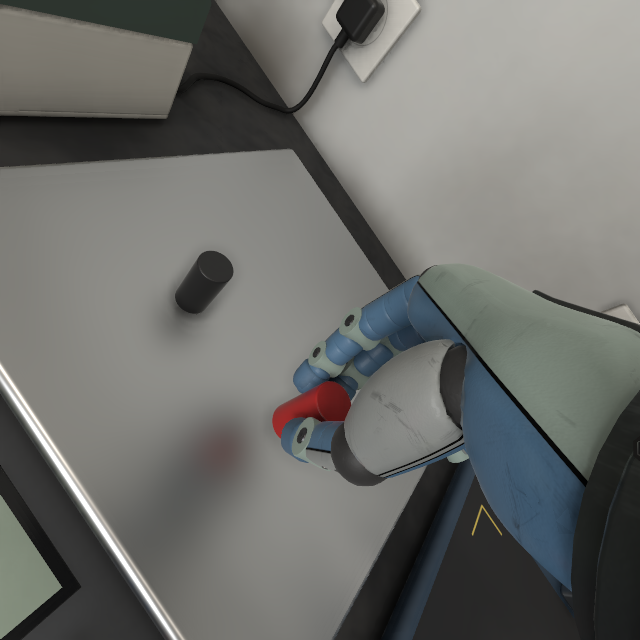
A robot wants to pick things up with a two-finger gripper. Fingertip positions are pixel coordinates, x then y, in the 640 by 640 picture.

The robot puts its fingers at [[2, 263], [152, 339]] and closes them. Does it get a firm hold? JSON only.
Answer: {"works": false, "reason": "misses"}

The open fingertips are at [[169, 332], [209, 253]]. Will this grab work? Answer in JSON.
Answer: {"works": true}

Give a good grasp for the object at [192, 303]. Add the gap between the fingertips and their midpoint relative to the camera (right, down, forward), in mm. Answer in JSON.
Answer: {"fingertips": [[163, 270], [228, 314]], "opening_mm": 40, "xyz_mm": [-67, -15, 193]}

